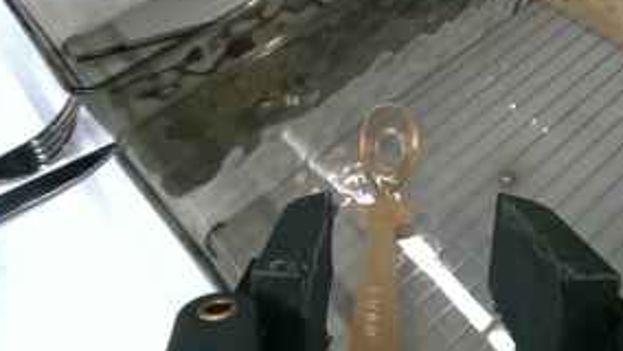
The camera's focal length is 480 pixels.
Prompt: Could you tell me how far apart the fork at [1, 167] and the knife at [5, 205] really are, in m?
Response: 0.025

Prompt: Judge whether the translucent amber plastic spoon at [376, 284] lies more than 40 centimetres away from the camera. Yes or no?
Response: No

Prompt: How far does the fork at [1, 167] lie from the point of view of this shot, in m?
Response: 0.270

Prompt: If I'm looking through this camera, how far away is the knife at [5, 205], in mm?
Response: 258

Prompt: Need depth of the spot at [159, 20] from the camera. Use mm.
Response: 321

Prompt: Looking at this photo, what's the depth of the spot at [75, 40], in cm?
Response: 32.0

